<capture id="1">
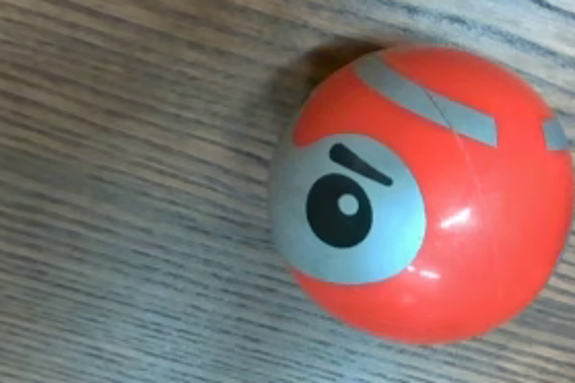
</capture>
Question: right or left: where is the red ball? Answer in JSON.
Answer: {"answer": "right"}

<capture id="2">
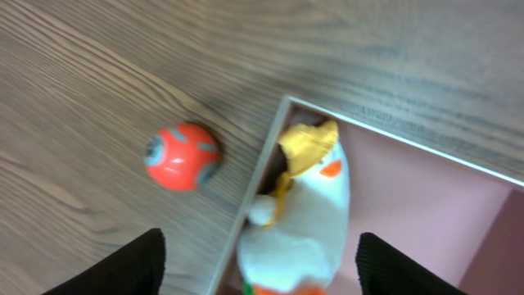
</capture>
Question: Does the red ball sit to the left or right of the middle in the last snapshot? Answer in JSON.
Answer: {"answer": "left"}

